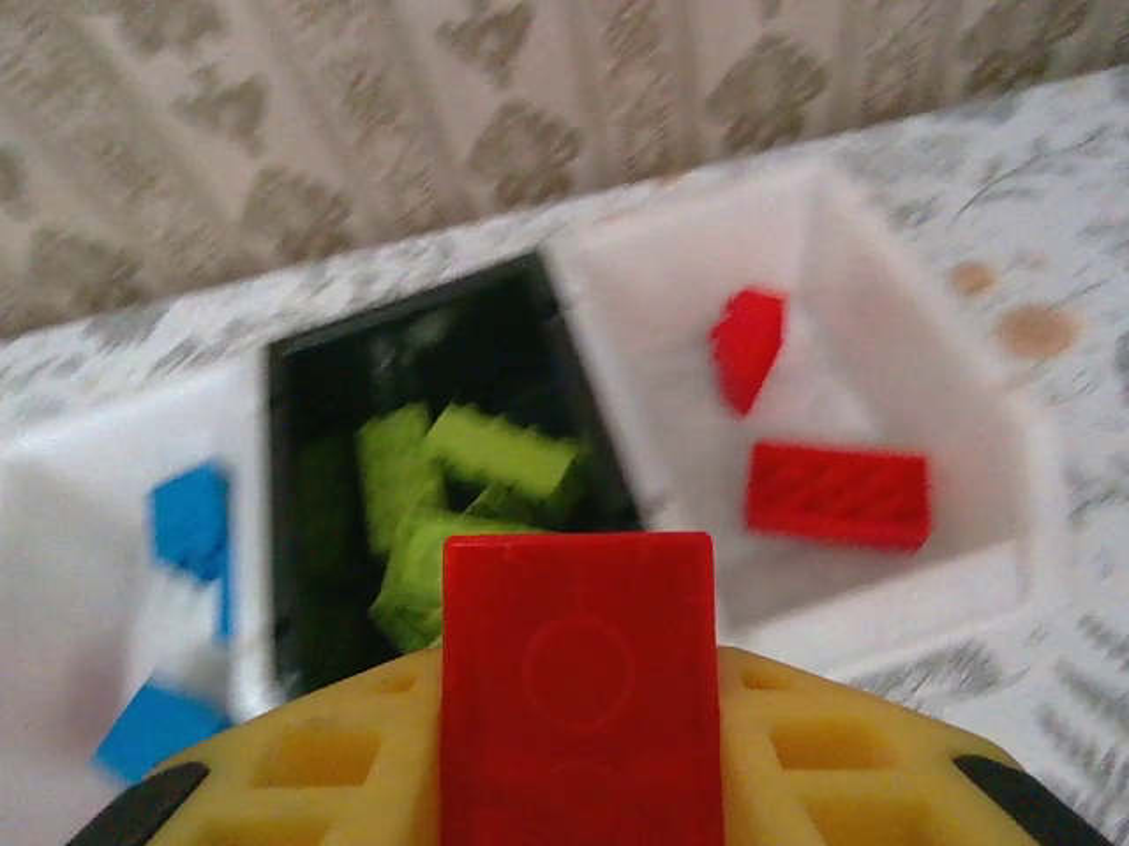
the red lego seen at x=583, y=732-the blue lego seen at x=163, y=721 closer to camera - The red lego
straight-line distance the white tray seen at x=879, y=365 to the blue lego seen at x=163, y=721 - 11.8 inches
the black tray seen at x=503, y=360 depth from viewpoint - 12.1 inches
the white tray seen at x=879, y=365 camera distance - 10.7 inches
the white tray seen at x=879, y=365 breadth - 4.7 inches
